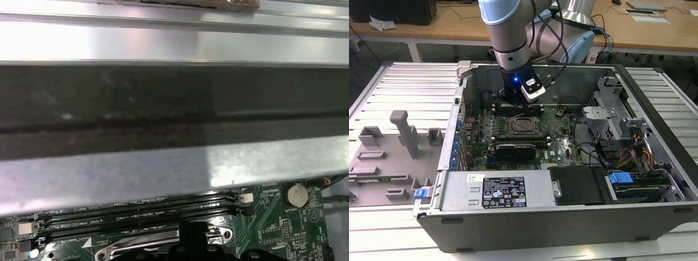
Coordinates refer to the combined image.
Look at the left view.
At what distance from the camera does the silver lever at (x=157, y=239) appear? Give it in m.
0.173 m
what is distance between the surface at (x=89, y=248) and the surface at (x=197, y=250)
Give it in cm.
8.8 cm
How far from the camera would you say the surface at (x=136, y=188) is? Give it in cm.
3.3 cm
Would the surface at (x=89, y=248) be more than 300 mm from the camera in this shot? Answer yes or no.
no
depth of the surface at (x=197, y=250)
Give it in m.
0.115 m
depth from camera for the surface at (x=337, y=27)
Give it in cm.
27.7 cm
